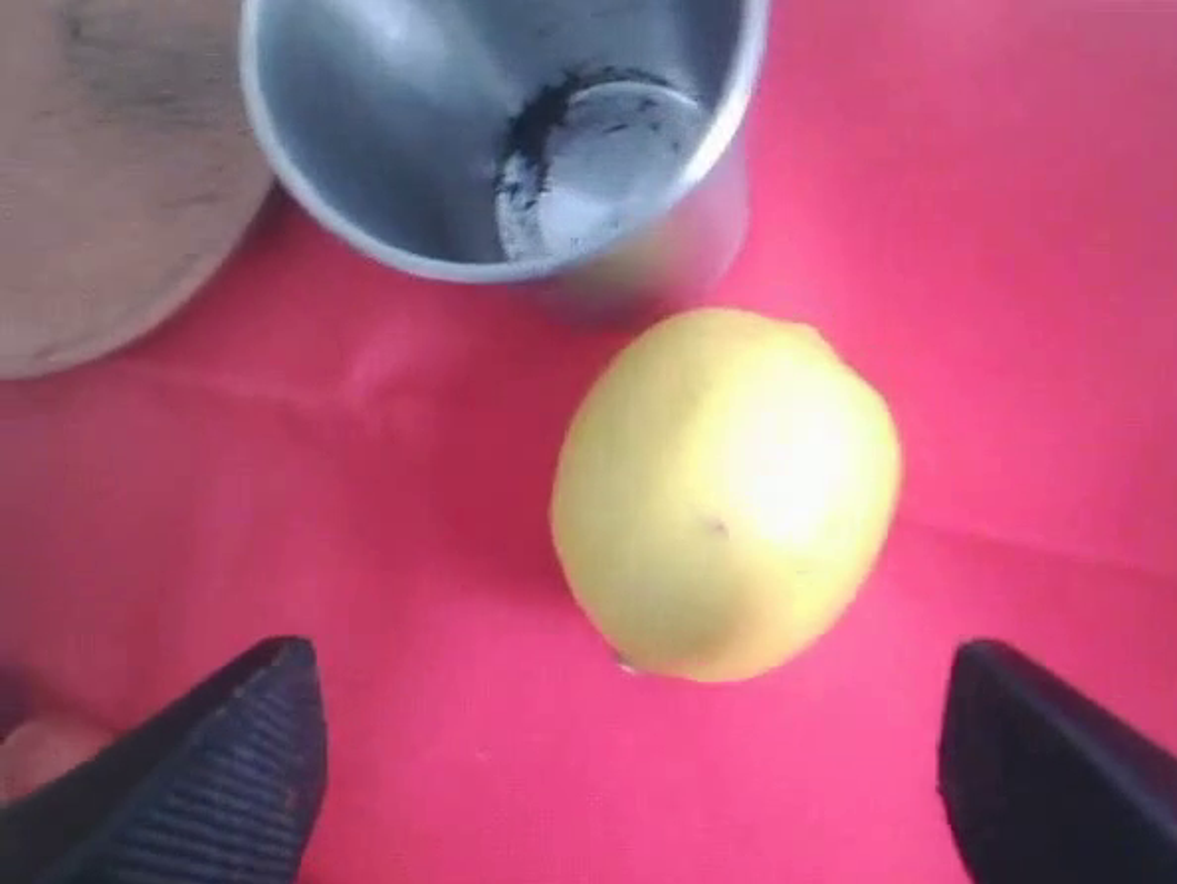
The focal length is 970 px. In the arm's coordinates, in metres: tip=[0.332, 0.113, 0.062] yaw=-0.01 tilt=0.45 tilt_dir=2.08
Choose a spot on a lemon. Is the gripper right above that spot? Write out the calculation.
Lemon: pixel (724, 486)
Going straight down, the gripper lands at: (687, 656)
Offset right in the image ≈ 0.006 m
Offset up in the image ≈ 0.027 m
Image right, in the arm's axes = (cos(yaw), sin(yaw)) = (cos(-0.01), sin(-0.01)) = (1.000, -0.010)
Image up, in the arm's axes = (-sin(yaw), cos(yaw)) = (0.010, 1.000)
Move = offset right * image right + offset up * image up = 0.006 * (1.000, -0.010) + 0.027 * (0.010, 1.000) = (0.006, 0.027) m
New position = tip + move = (0.332, 0.113) + (0.006, 0.027) = (0.338, 0.140) m
Distance to move = sqrt(0.006^2 + 0.027^2) = 0.028 m
Lined up (within 0.02 m)? 0.028 >= 0.02, so no
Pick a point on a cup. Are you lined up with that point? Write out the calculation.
Cup: pixel (518, 119)
Going straight down, the gripper lands at: (687, 656)
Offset right in the image ≈ -0.048 m
Offset up in the image ≈ 0.106 m
Image right, in the arm's axes = (cos(yaw), sin(yaw)) = (cos(-0.01), sin(-0.01)) = (1.000, -0.010)
Image up, in the arm's axes = (-sin(yaw), cos(yaw)) = (0.010, 1.000)
Move = offset right * image right + offset up * image up = -0.048 * (1.000, -0.010) + 0.106 * (0.010, 1.000) = (-0.047, 0.106) m
New position = tip + move = (0.332, 0.113) + (-0.047, 0.106) = (0.285, 0.219) m
Distance to move = sqrt((-0.047)^2 + 0.106^2) = 0.116 m
Lined up (within 0.02 m)? 0.116 >= 0.02, so no
